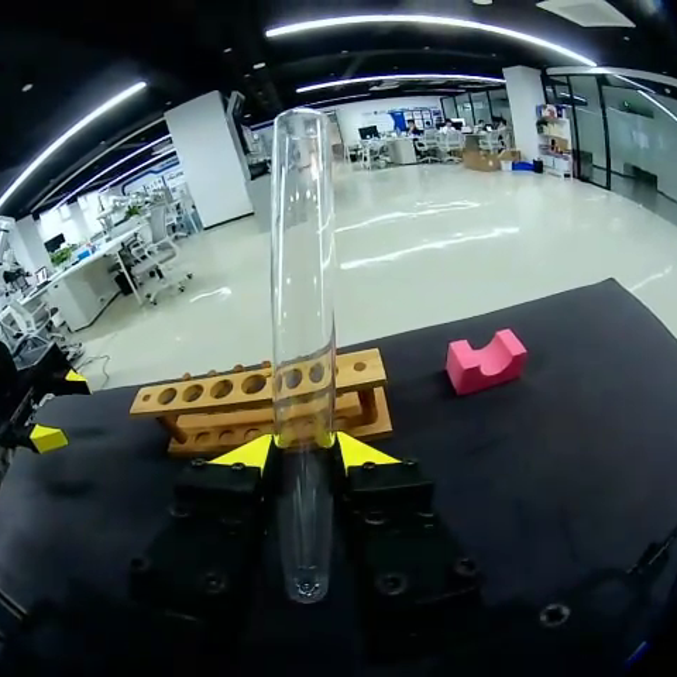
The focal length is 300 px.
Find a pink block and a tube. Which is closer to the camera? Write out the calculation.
Pink block: at (492, 366), depth ≈ 26.4 cm
Tube: at (301, 154), depth ≈ 8.8 cm
Depths: 8.8 < 26.4
Closer: tube
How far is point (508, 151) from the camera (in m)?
4.03
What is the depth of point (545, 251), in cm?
195.1
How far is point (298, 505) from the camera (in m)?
0.09
